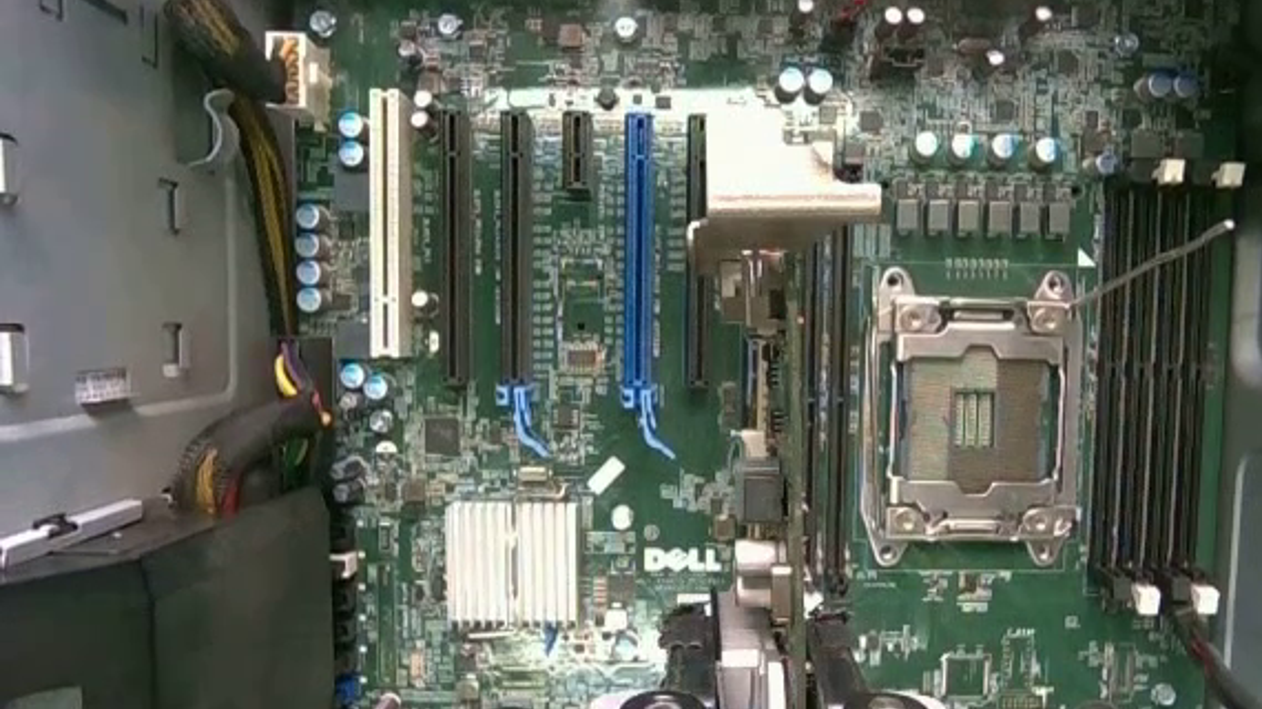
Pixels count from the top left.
How far off is the green motherboard @ (554, 446) from the empty processor socket @ (973, 413) (metres)? Digits only.
=> 0.143
Ignore everything else; how wide is the finned heatsink @ (516, 559) (metres)? Digits only.
=> 0.045
